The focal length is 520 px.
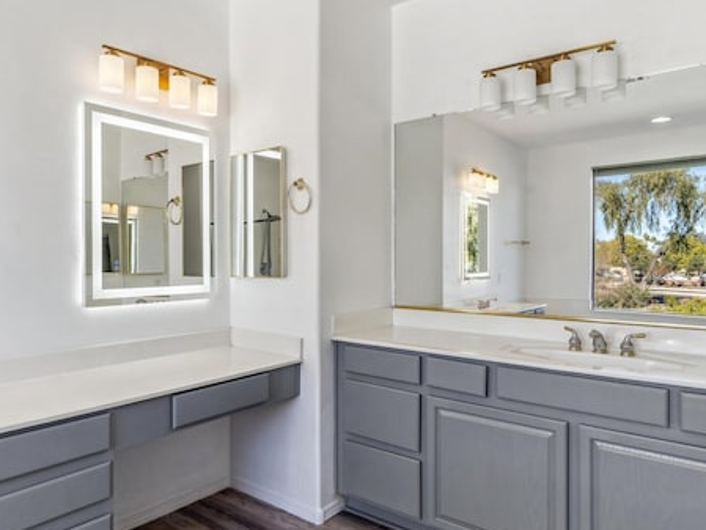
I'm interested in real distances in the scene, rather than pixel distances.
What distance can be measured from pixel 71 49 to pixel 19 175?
0.58 metres

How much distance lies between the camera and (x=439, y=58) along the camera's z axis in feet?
9.12

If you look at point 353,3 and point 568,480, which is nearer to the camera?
point 568,480

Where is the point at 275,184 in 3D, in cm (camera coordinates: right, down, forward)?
(-39, -40, 262)

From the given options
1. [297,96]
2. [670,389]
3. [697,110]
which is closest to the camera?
[670,389]

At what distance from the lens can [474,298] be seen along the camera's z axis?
2713 mm

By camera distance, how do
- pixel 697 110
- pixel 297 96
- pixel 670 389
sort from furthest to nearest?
pixel 297 96 → pixel 697 110 → pixel 670 389

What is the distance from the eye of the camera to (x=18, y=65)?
6.50 ft

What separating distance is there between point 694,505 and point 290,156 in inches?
82.7

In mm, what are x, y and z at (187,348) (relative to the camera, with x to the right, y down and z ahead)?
(-833, 420, 2608)

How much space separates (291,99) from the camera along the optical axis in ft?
8.42

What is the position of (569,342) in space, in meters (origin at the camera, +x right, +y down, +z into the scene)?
(0.93, 0.33, 2.29)

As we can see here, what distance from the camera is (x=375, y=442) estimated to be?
8.07ft

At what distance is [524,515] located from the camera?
2013mm

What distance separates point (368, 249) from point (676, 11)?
165cm

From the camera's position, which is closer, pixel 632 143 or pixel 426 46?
pixel 632 143

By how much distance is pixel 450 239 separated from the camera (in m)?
2.81

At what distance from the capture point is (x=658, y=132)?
221cm

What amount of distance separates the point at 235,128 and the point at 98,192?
0.84 m

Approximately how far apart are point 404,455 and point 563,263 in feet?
3.74

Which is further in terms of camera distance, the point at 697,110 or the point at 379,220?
the point at 379,220

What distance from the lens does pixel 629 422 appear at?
5.91ft

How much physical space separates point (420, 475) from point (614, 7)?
2.17m
